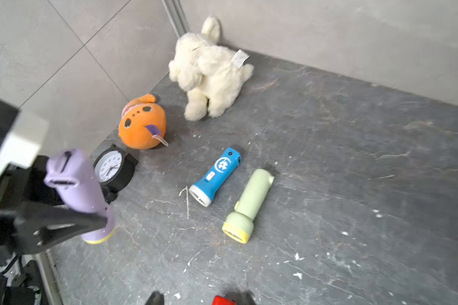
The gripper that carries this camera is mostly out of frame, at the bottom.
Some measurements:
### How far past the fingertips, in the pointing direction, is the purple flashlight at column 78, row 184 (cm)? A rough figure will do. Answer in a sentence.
Ignoring sideways offset, the purple flashlight at column 78, row 184 is ahead of the fingertips along the tool axis by 11cm.

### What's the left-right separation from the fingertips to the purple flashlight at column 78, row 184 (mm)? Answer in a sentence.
The left-right offset of the purple flashlight at column 78, row 184 with respect to the end effector is 113mm left.

